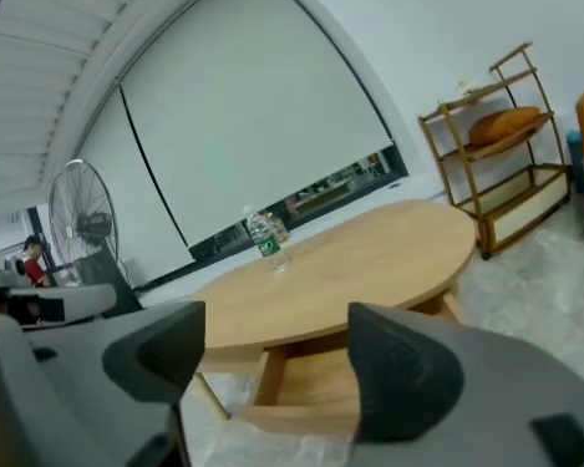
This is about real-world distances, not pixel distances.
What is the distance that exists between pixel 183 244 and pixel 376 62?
192.8 cm

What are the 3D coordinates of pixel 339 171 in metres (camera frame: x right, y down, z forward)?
(0.311, -0.395, 1.170)

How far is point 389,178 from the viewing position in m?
1.228

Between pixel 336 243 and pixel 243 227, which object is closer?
pixel 336 243

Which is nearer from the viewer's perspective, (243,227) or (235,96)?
(235,96)

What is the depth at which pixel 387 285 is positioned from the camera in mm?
316

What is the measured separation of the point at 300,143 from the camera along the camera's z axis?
1.135 meters

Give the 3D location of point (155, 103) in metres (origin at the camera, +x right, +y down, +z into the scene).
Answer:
(-1.170, -1.109, 1.153)

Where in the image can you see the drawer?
[320,386]

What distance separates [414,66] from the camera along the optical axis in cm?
70.1

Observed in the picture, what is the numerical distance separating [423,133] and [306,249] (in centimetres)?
86.0

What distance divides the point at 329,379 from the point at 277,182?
3.708 ft

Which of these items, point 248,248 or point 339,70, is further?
point 248,248

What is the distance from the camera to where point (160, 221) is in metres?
1.506

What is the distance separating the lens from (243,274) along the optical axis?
76.3 cm

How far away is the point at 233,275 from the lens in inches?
31.89

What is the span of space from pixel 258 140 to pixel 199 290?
0.993 m

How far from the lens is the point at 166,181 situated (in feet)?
4.475
